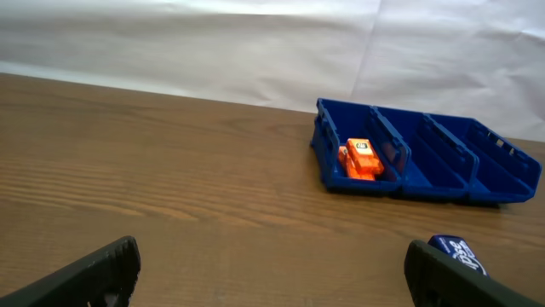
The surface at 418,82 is 102 millimeters above the tabletop.
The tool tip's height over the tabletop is 164 millimeters.
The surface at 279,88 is 47 millimeters above the tabletop.
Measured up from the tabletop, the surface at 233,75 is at 60 millimeters.
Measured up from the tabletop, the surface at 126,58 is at 65 millimeters.
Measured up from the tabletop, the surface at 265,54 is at 113 millimeters.
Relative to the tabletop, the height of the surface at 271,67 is 89 millimeters.
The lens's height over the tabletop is 246 millimeters.
